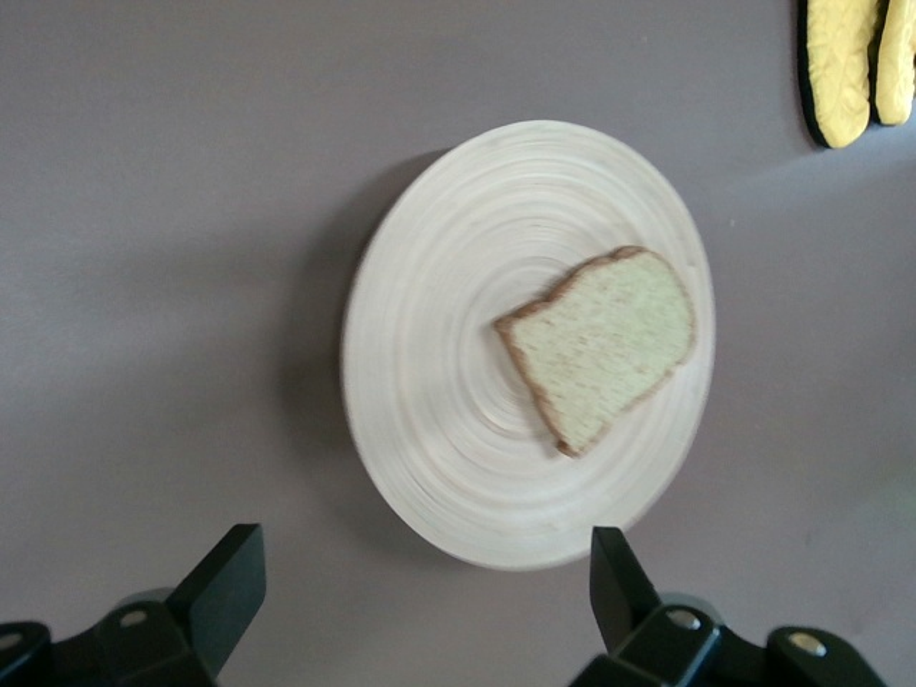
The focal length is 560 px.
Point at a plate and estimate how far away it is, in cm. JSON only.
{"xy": [530, 199], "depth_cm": 37.4}
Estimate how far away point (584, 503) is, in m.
0.422
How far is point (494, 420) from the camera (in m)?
0.388
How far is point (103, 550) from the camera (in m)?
0.293
